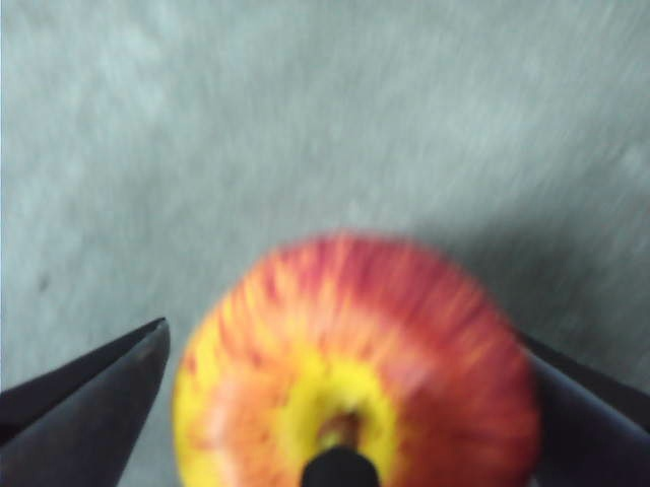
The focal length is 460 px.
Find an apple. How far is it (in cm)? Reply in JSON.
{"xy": [355, 346], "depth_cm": 7.3}
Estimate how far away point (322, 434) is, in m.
0.071
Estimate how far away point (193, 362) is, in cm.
8.3
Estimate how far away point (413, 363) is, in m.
0.072
